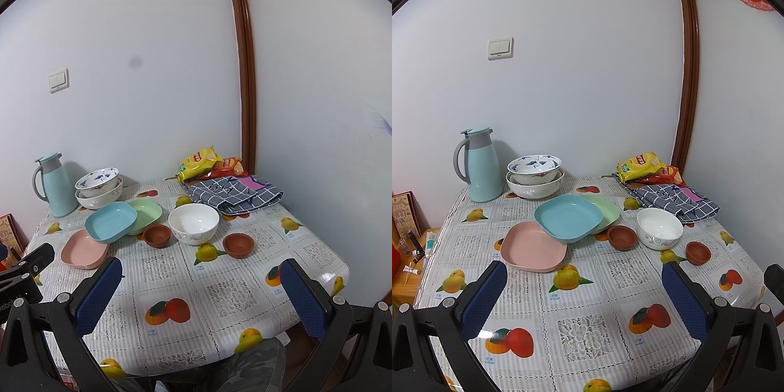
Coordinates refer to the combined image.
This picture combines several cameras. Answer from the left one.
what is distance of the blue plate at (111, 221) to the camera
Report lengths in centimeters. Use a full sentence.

The z-distance from the camera to the blue plate at (111, 221) is 47.4 centimeters.

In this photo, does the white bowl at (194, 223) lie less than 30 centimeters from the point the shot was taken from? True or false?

false

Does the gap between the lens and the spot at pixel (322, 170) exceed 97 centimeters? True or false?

false

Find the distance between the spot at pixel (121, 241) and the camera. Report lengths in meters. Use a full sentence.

Along the camera's viewing axis, the spot at pixel (121, 241) is 0.460 meters out.

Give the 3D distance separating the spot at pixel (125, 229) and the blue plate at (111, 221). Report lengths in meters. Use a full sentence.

The blue plate at (111, 221) lies at a distance from the spot at pixel (125, 229) of about 0.089 meters.

